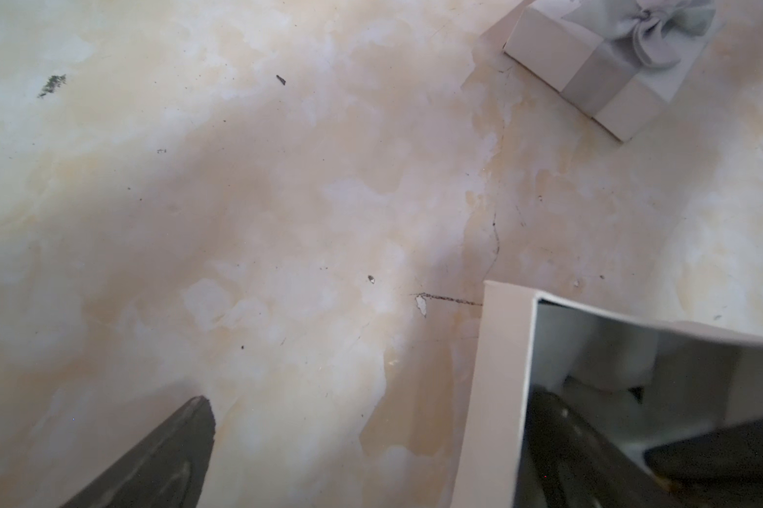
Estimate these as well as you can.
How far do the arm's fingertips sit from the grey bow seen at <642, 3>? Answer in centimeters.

21.1cm

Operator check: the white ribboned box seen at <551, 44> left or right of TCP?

right

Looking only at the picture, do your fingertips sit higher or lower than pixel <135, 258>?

lower

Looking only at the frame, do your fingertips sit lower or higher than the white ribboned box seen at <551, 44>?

lower

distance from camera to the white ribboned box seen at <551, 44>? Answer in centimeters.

15.9cm

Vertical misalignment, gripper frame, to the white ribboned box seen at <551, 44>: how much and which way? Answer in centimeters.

up by 9.1cm

